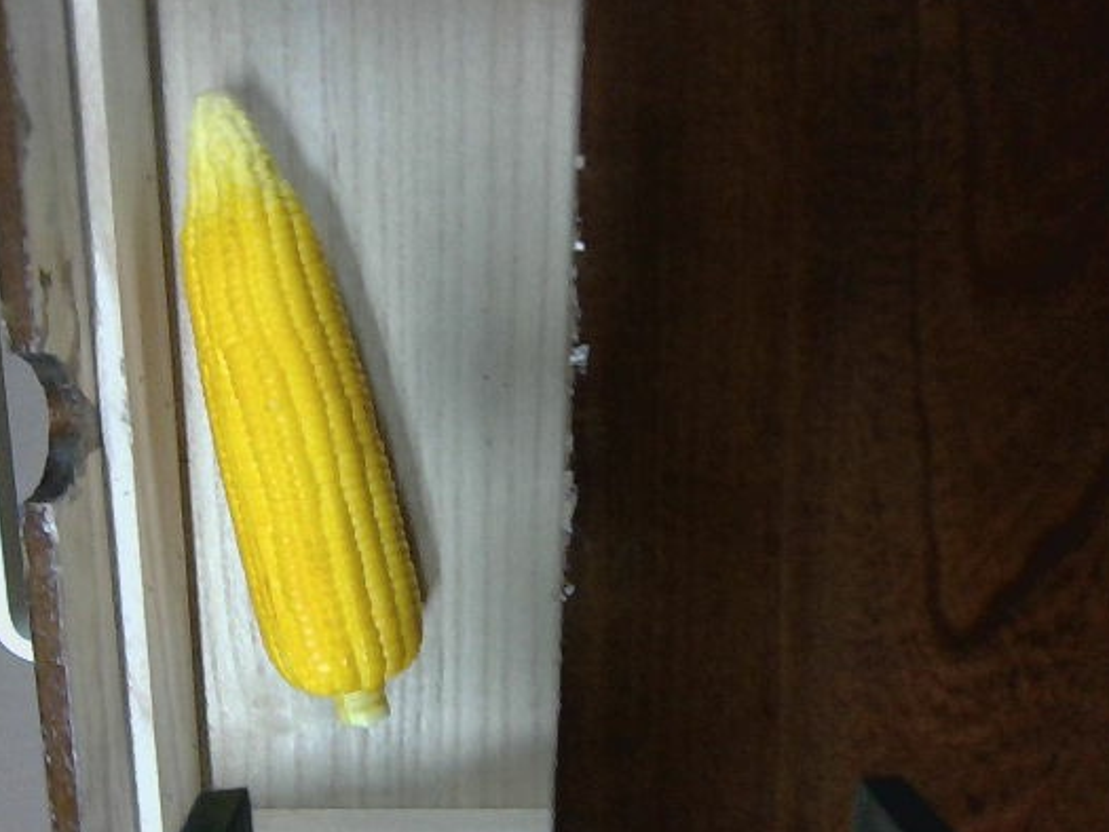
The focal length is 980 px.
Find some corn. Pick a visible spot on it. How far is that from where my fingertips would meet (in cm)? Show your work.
Where the fingertips would meet: at (544, 805), depth: about 16.0 cm
Corn: at (305, 469), depth: about 28.2 cm
Forward = object depth - fingertip depth = 28.2 - 16.0 = 12.2 cm
Right of the fingertips: about -5.9 cm
Down from the fingertips: about -5.3 cm
Straight-line distance = sqrt(forward^2 + right^2 + down^2) = sqrt(12.2^2 + (-5.9)^2 + (-5.3)^2) = 14.6 cm
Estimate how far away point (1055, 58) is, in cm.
22.1
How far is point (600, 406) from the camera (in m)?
0.233
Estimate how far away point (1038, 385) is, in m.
0.235
